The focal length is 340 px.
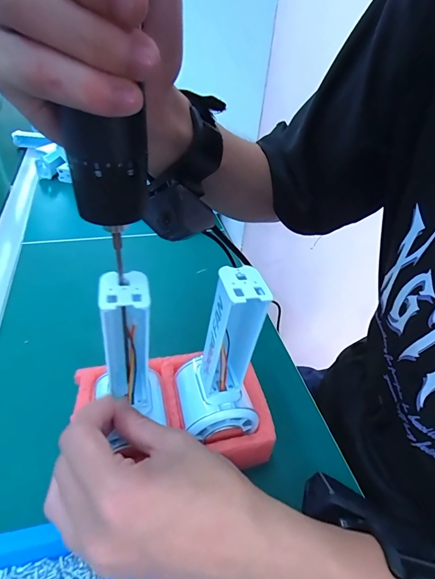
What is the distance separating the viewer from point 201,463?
175 millimetres

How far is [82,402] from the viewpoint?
0.26 m

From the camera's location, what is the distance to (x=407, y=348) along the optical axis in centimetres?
26.0

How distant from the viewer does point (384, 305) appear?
0.31 metres

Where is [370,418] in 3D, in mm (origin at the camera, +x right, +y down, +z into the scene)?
(157, 132, 350)

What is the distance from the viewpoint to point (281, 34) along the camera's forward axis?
349 mm

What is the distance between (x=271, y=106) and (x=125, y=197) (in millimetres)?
314

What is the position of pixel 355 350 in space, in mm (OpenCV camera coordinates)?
(176, 78, 437)

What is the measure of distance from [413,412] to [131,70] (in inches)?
11.49

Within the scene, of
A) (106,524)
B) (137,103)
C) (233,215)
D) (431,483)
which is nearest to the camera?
(137,103)

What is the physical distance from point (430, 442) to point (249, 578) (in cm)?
18.8

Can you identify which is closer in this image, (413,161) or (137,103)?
(137,103)

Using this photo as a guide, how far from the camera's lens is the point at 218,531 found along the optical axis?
15.8 cm

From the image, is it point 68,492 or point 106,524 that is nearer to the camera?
point 106,524

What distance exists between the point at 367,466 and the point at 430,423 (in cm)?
11.1

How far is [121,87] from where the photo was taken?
0.375 feet

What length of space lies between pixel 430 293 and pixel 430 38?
0.509ft

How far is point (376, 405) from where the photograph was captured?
0.35 metres

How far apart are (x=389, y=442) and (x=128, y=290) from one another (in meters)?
0.29

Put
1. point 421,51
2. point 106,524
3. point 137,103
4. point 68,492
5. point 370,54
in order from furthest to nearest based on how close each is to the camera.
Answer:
point 370,54 > point 421,51 > point 68,492 > point 106,524 > point 137,103

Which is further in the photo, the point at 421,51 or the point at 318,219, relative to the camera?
the point at 318,219

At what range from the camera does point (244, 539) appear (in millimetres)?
160

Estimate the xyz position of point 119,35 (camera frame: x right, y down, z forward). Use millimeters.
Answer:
(-30, -79, 105)
